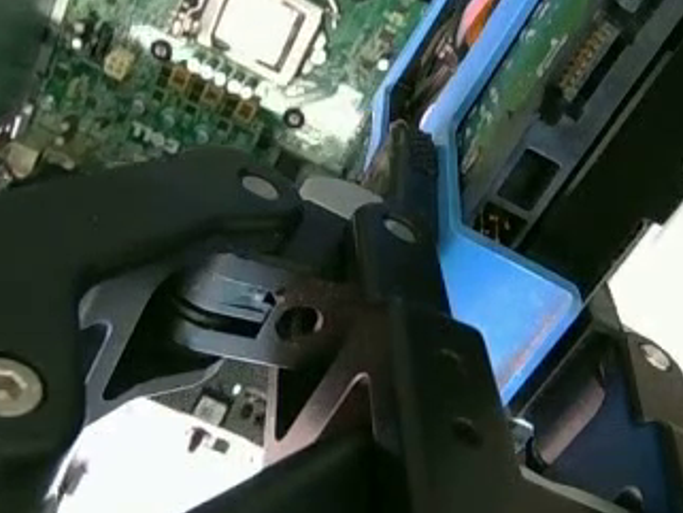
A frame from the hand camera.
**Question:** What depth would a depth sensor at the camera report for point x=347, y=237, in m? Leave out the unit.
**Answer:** 0.115

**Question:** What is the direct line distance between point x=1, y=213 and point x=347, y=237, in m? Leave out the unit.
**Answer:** 0.044

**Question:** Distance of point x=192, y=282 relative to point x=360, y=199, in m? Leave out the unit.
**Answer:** 0.035

